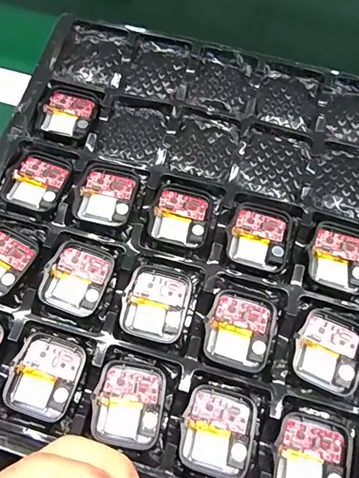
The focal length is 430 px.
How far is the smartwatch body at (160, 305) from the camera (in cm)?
25.1
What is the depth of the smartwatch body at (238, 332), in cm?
24.5
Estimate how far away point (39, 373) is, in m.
0.233
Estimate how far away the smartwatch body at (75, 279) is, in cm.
25.7
